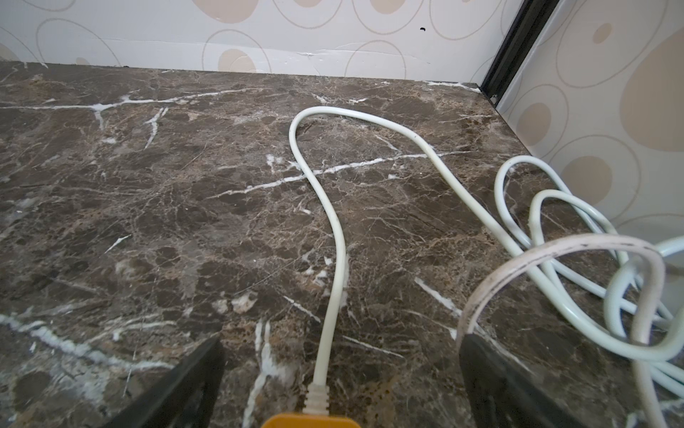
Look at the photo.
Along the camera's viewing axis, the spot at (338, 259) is 0.181 m out.
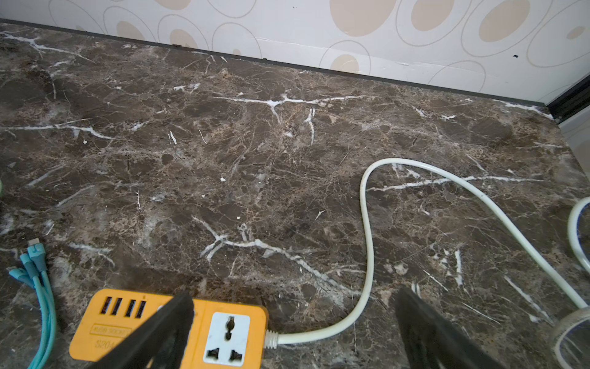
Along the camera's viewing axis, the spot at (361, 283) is 0.231 m out.
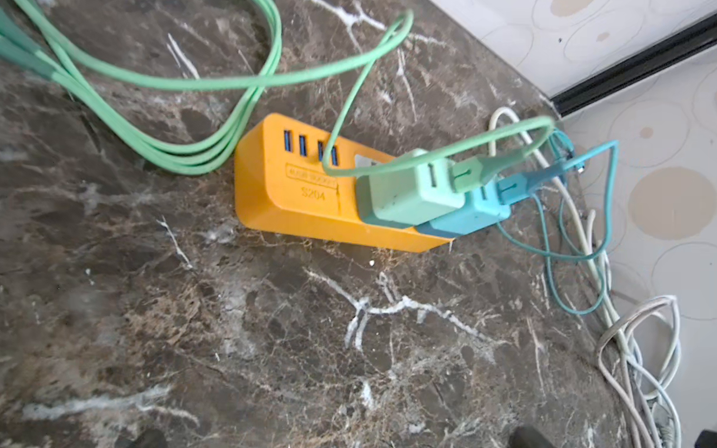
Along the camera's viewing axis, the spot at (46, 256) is 0.141 m out.
